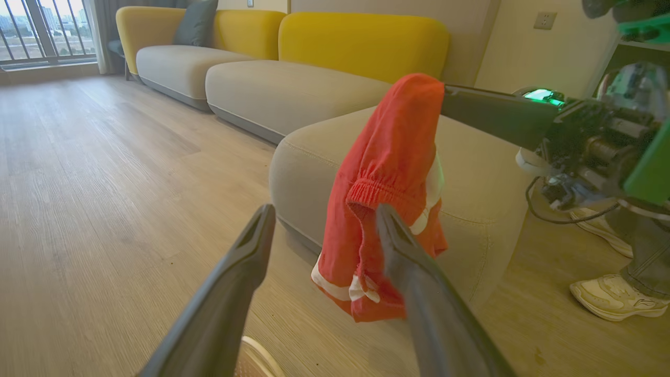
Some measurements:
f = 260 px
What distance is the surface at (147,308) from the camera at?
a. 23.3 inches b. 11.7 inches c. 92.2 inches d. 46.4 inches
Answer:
a
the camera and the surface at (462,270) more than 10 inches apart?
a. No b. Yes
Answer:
b
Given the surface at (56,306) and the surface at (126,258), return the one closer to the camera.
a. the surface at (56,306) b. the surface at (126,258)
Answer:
a
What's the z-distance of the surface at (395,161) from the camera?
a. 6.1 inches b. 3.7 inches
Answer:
a
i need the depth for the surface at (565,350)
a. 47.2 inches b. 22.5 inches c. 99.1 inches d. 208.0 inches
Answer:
b
